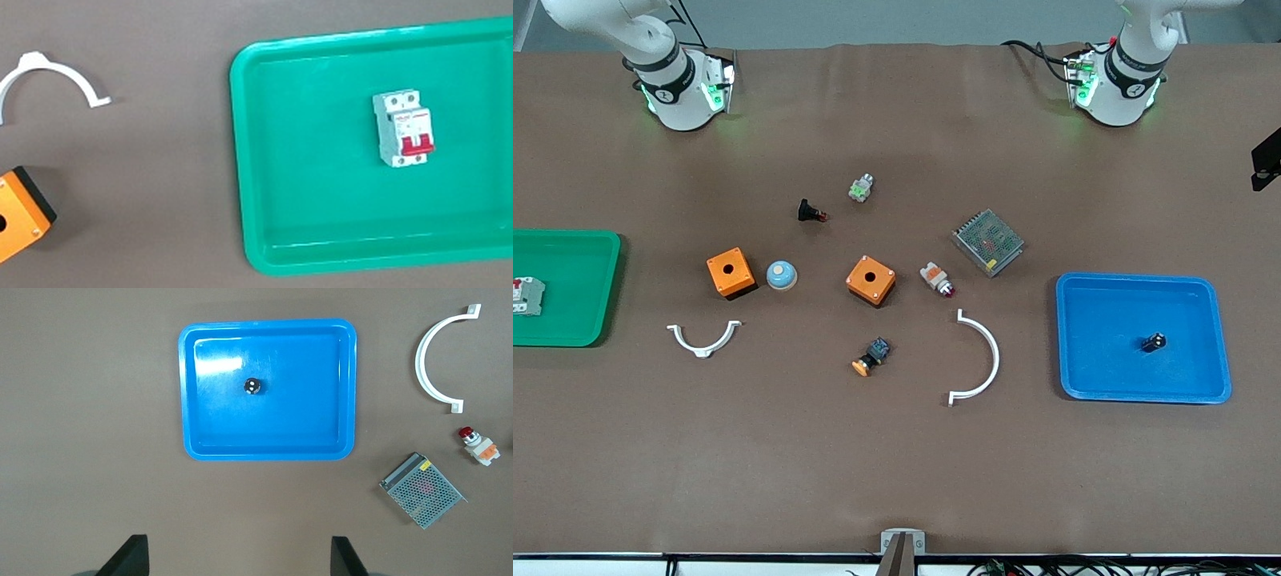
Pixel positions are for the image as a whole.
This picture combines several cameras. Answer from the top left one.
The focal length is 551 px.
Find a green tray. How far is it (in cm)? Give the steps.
Location: (270, 212)
Edges: (385, 30), (406, 266)
Apparent size = √((406 − 385)² + (266 − 30)²) = 237 px
Actual size ≈ 26.2 cm
Distance from the camera = focal length × actual size / apparent size = 551 × 26.2 / 237 = 60.9 cm
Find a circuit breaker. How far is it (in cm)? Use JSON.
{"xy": [401, 127], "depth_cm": 54.3}
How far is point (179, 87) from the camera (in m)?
0.61
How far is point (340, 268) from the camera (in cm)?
62.0
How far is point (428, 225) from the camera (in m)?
0.62
